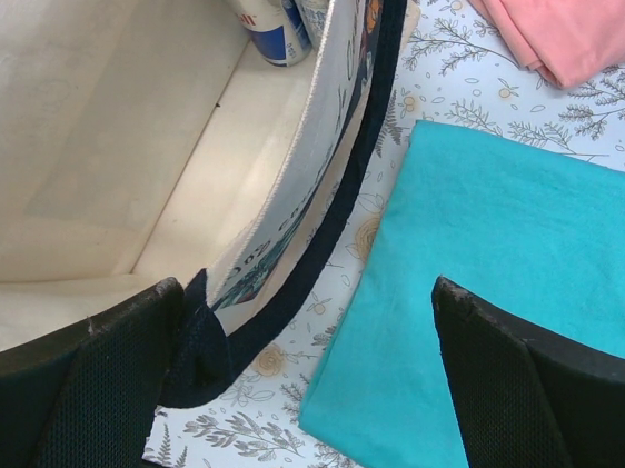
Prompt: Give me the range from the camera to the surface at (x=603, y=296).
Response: The surface at (x=603, y=296) sits 0.309 m from the camera.

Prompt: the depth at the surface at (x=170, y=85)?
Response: From where the picture was taken, the surface at (x=170, y=85) is about 0.343 m away.

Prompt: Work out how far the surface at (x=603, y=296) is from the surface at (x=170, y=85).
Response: Measured in 3D, the distance from the surface at (x=603, y=296) to the surface at (x=170, y=85) is 0.359 m.

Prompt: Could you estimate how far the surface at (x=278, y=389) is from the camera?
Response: From the viewpoint of this photo, the surface at (x=278, y=389) is 0.379 m away.

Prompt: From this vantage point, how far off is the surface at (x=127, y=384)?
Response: The camera is separated from the surface at (x=127, y=384) by 0.103 m.

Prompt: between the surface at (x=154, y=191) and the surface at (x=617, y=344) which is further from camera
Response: In this photo, of the surface at (x=154, y=191) and the surface at (x=617, y=344), the more distant one is the surface at (x=154, y=191).

